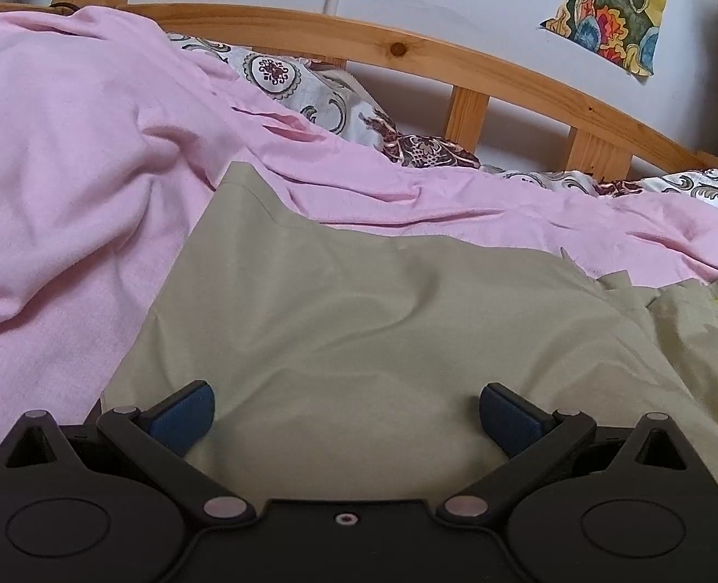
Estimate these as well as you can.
[INFO] farther from lens, the point at x=556, y=309 or the point at x=125, y=355: the point at x=556, y=309
[INFO] the point at x=648, y=431 vs the point at x=637, y=65 closest: the point at x=648, y=431
[INFO] distance from the point at x=113, y=372 to the point at x=637, y=65: 79 cm
